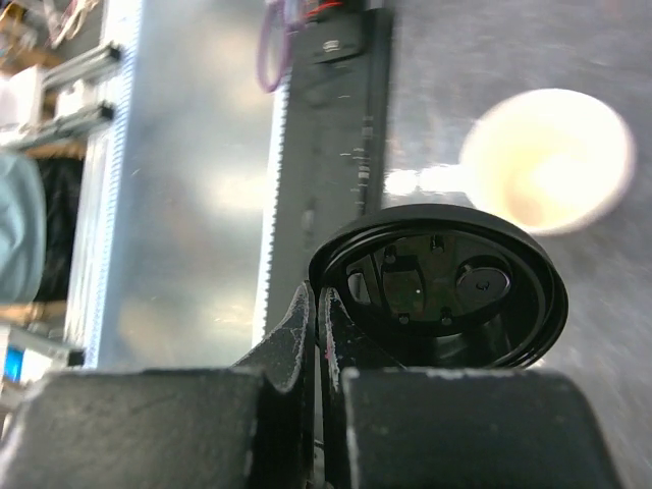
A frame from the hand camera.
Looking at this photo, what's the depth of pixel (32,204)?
roughly 32 inches

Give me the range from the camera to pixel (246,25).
roughly 21 inches

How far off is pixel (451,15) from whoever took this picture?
roughly 15 inches

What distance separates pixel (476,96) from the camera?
roughly 14 inches

